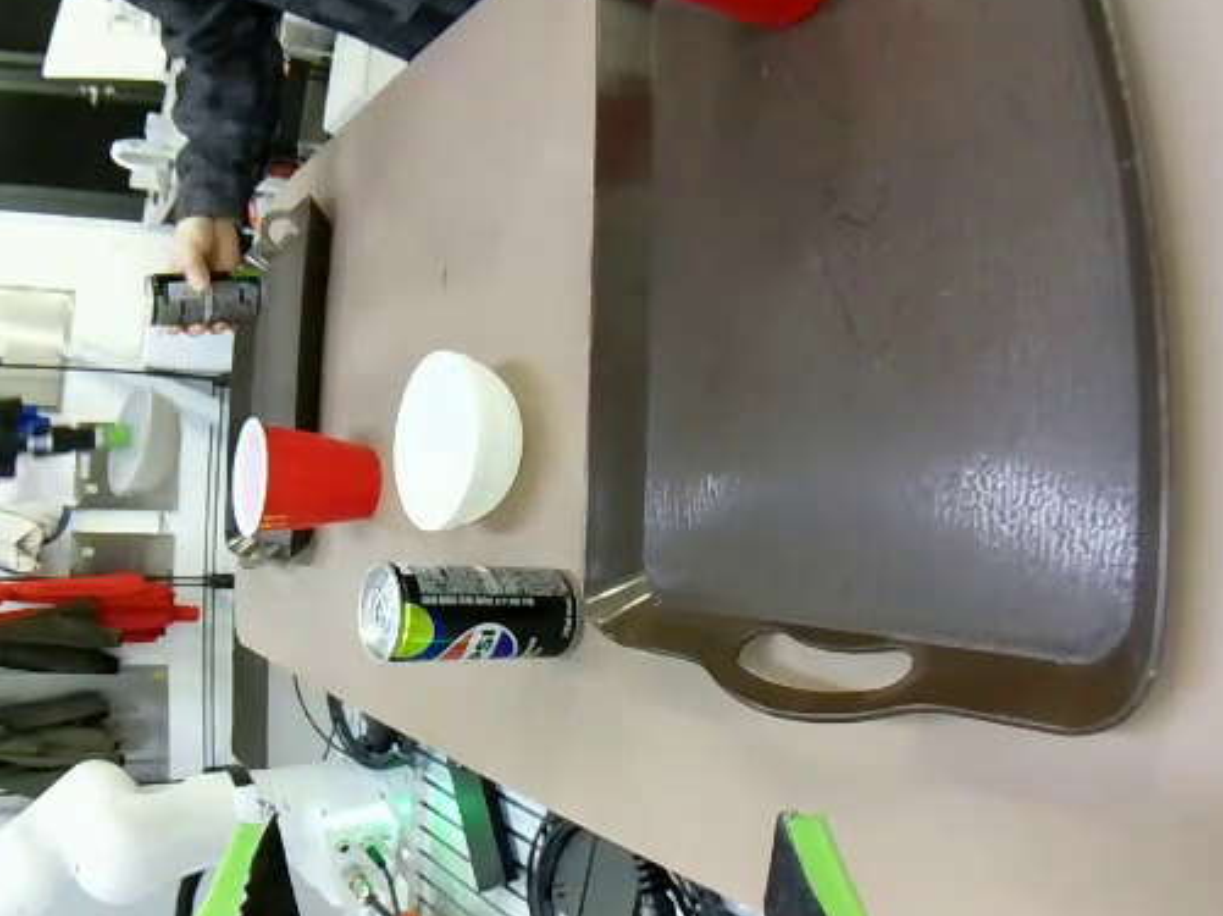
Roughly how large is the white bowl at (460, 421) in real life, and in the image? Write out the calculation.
True size ≈ 10.4 cm
Edge pixels: (457, 355), (457, 526)
Size in pixels = 526 - 355 = 171 px
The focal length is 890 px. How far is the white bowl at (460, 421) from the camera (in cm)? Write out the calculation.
Depth = focal length × true size / size in pixels = 890 × 10.4 / 171 = 54.1 cm
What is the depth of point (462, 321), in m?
0.61
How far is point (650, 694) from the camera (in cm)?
44.9
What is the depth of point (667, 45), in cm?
41.5
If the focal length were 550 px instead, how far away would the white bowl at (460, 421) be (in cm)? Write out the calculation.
Depth = focal length × true size / size in pixels = 550 × 10.4 / 171 = 33.5 cm
